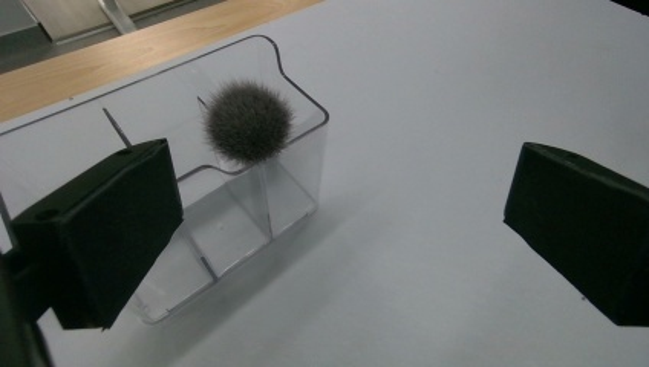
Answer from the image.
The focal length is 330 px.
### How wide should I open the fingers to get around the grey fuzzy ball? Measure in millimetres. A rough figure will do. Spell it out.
Twenty-seven millimetres

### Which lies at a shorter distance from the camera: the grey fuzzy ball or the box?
The grey fuzzy ball

